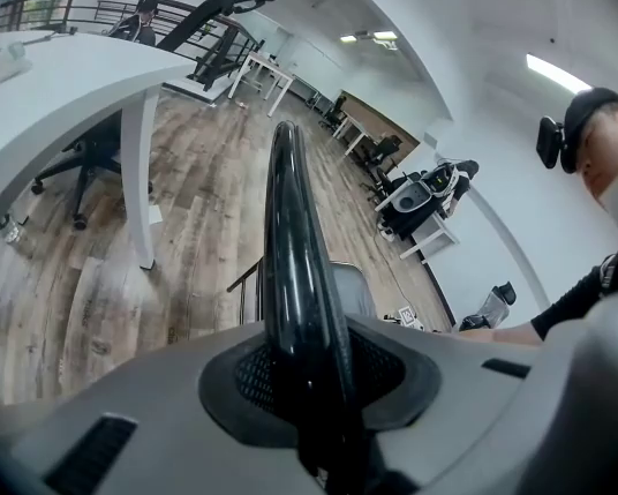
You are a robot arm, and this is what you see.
distance from camera to the surface at (391, 235):
7.5 feet
the surface at (159, 252) compared to the surface at (331, 214), nearer:
the surface at (159, 252)
range to the surface at (255, 94):
9.1 feet
sensor-to-surface at (368, 242) distance:
6.3 feet
depth reading for the surface at (262, 143):
5.7 feet
the surface at (216, 137) distance from viewpoint:
4.3 feet
